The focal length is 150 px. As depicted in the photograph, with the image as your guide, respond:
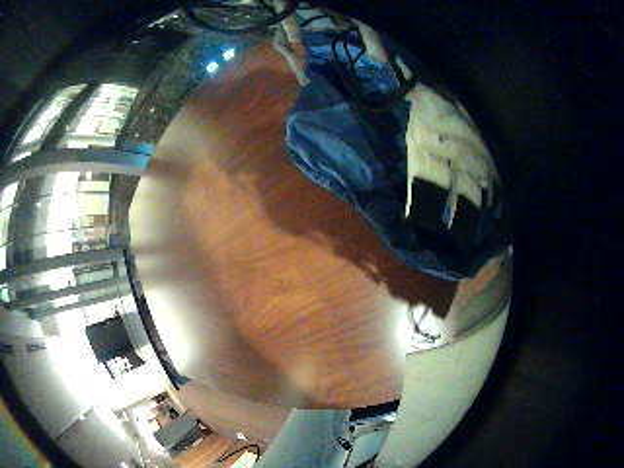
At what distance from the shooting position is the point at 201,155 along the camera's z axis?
180 mm

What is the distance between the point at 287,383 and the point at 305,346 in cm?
7.2

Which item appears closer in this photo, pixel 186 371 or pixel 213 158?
pixel 213 158

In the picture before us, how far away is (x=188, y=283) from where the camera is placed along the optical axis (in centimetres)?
23.2

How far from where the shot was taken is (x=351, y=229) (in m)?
0.100

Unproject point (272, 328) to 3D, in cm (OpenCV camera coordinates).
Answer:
(2.0, 7.7, 15.2)

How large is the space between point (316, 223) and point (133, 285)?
843mm

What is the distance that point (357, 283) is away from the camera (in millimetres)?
102

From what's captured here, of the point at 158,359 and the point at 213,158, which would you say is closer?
the point at 213,158

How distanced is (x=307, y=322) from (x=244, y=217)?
0.125 meters

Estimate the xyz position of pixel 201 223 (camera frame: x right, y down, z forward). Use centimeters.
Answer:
(-7.2, -5.0, 19.3)

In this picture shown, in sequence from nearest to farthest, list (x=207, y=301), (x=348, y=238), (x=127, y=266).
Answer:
(x=348, y=238) < (x=207, y=301) < (x=127, y=266)

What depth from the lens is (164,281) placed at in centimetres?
28.7

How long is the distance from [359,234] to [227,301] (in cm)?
16.3

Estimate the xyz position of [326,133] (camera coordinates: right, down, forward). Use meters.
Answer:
(0.058, -0.101, 0.085)

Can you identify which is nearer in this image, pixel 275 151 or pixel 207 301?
pixel 275 151

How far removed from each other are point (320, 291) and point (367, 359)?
87 mm

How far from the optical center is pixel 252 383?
7.22 inches

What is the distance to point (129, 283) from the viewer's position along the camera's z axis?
59.8cm

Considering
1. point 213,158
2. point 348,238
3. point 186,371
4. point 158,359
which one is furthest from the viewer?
point 158,359

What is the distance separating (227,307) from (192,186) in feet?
0.606

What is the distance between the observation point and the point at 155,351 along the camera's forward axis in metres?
0.552

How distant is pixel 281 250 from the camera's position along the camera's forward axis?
0.135m
